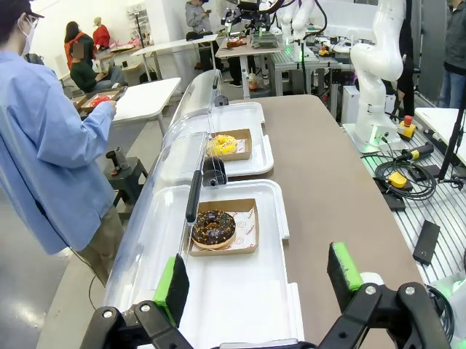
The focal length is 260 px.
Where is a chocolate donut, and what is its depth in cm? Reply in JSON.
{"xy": [214, 227], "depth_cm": 51.8}
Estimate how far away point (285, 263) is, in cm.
46.4
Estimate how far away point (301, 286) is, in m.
0.423
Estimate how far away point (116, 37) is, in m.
3.880
